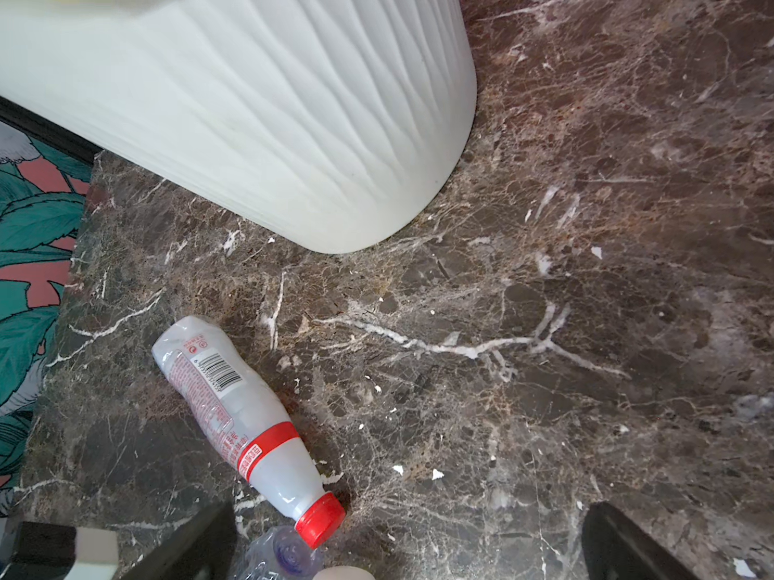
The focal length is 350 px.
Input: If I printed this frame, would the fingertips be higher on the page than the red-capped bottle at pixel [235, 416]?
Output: no
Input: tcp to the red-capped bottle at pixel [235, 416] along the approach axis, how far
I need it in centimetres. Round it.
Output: 13 cm
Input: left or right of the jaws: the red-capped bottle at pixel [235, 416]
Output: left
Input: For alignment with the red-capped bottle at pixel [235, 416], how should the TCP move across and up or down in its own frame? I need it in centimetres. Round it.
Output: left: 12 cm, down: 8 cm
